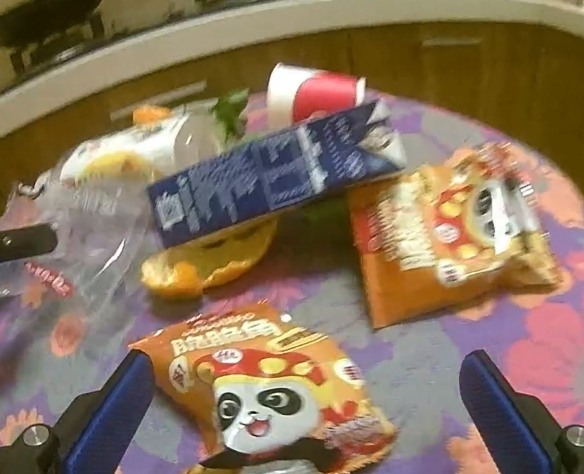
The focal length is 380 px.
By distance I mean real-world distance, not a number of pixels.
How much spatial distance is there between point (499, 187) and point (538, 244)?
37mm

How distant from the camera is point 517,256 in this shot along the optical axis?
16.1cm

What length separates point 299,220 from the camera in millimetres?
250

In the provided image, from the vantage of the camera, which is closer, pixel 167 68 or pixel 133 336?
pixel 133 336

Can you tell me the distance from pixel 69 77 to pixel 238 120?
0.277 metres

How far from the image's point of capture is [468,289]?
16.5cm

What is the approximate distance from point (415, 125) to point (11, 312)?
381mm

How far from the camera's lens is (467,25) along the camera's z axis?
1.843ft

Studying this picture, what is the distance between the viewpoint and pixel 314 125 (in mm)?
183

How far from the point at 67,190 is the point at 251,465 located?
0.793 ft

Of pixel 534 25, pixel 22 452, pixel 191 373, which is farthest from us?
pixel 534 25

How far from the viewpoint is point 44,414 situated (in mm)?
165

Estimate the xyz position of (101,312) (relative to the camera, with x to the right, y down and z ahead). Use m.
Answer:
(-0.121, 0.046, 0.218)

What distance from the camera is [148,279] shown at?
19.8cm

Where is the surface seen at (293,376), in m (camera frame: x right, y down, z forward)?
(0.000, 0.050, 0.131)

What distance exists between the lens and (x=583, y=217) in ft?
0.686

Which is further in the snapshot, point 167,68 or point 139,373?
point 167,68

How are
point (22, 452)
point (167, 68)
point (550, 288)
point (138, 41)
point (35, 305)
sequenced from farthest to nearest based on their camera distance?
point (167, 68) → point (138, 41) → point (35, 305) → point (550, 288) → point (22, 452)

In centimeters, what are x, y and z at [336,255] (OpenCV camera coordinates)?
(2.6, 1.0, 21.9)

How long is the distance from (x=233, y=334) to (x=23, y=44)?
804 mm

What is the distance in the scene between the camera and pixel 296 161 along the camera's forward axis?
18.4cm

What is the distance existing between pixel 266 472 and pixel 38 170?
22.21 inches

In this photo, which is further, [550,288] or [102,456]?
[550,288]
